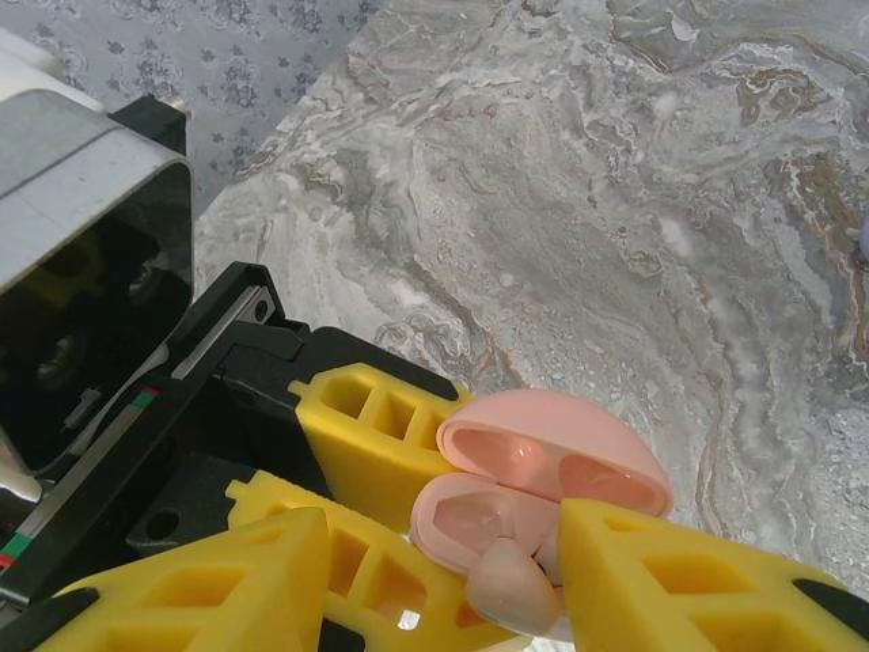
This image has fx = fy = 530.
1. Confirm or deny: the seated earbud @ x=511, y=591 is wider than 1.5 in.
no
